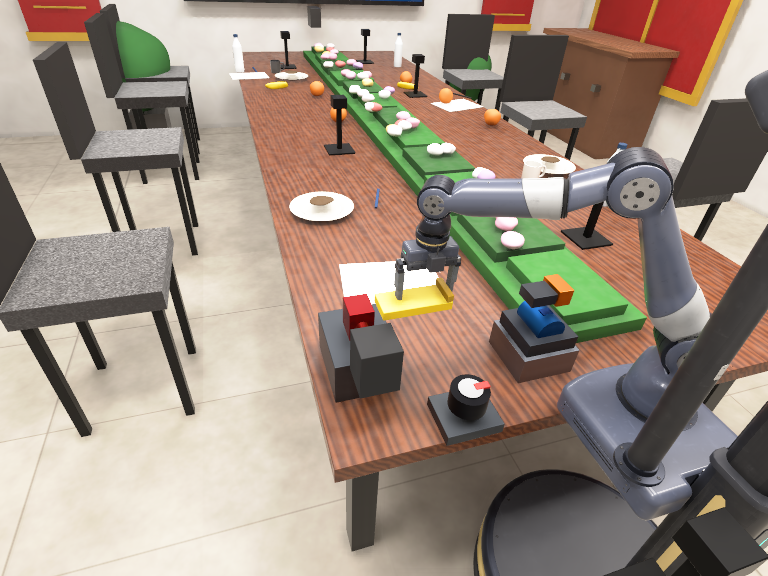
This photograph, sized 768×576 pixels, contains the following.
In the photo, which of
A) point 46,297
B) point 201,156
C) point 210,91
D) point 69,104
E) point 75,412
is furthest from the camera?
point 210,91

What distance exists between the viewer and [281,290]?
2.71 metres

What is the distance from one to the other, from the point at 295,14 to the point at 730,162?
13.202ft

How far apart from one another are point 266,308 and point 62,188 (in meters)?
2.34

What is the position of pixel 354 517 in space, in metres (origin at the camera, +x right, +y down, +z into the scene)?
(-0.092, 0.714, 1.430)

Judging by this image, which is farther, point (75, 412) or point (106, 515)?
point (75, 412)

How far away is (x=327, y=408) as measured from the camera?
42.64 inches

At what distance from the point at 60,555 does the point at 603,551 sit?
5.659 feet

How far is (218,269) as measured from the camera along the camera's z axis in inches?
112.31

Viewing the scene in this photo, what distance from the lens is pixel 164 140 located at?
2701 mm

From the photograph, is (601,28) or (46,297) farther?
(601,28)

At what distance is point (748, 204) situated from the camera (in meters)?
3.92

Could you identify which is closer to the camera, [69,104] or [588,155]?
[69,104]

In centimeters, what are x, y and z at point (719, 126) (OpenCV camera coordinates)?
(157.0, -75.6, 215.1)

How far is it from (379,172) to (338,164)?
21.8 centimetres

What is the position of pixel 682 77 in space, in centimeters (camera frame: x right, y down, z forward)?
(273.5, -192.9, 421.3)

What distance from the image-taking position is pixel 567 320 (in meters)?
1.27

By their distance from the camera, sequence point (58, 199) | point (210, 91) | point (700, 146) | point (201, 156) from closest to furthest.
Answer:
point (700, 146)
point (58, 199)
point (201, 156)
point (210, 91)

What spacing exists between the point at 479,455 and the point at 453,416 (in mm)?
960

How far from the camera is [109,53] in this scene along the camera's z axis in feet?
11.12

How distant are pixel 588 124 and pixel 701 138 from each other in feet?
9.11

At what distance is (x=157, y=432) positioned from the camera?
1905 millimetres

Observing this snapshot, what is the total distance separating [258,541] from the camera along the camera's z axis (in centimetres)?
157.9
